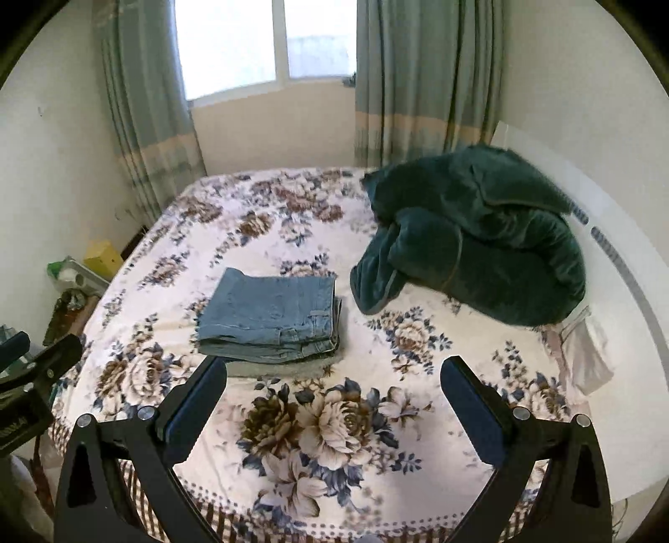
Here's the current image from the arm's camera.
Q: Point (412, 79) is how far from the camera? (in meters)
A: Roughly 0.983 m.
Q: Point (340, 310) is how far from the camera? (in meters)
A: Roughly 0.670 m.
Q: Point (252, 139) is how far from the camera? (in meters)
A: Roughly 1.352 m.
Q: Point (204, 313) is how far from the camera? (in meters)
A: Roughly 0.508 m.
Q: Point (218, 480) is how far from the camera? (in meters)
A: Roughly 0.381 m.
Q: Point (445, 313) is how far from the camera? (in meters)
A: Roughly 0.689 m.
